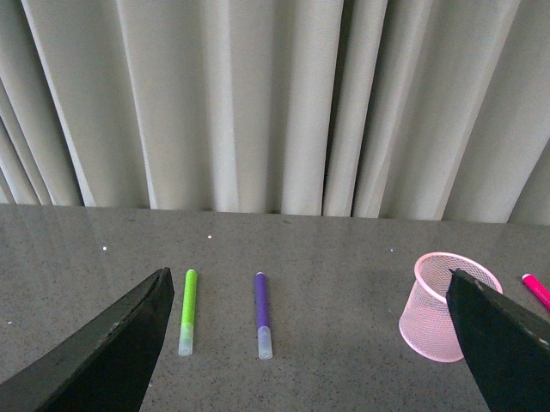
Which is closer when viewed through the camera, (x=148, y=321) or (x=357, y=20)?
(x=148, y=321)

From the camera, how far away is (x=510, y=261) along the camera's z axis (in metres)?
0.57

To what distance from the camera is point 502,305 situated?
0.267ft

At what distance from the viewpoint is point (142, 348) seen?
8.2 centimetres

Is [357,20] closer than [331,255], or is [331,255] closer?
[357,20]

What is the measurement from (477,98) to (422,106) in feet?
0.28

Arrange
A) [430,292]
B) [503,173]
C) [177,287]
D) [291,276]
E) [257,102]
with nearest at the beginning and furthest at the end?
[430,292], [177,287], [291,276], [257,102], [503,173]

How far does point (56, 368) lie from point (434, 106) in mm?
638

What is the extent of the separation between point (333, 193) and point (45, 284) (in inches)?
19.03

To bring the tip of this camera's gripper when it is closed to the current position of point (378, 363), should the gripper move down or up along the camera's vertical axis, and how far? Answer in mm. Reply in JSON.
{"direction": "down", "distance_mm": 155}

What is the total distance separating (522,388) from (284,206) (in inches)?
24.00

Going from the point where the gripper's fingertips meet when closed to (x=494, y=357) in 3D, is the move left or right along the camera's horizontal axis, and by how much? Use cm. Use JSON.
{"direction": "right", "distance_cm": 4.4}

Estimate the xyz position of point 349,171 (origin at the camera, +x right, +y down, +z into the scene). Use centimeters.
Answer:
(13.4, -7.2, 61.6)

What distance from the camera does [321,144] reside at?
587 mm

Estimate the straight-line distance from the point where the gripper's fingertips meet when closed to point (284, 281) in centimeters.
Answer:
41.1

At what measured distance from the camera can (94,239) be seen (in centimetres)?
56.9

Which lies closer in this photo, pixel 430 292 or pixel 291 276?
pixel 430 292

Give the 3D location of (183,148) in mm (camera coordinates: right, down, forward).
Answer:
(-164, -114, 617)

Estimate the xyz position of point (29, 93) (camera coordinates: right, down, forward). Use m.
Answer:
(-0.386, -0.186, 0.535)

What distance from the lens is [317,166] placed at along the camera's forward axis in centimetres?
61.1

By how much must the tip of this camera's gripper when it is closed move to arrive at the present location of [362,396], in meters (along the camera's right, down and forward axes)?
(0.083, 0.175, 0.257)

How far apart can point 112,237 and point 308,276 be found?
0.34 metres

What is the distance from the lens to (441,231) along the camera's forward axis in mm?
642

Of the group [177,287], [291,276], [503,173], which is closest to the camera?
[177,287]

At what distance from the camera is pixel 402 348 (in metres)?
0.41

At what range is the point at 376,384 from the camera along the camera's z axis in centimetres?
37.1

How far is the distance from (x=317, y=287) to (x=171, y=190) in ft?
1.09
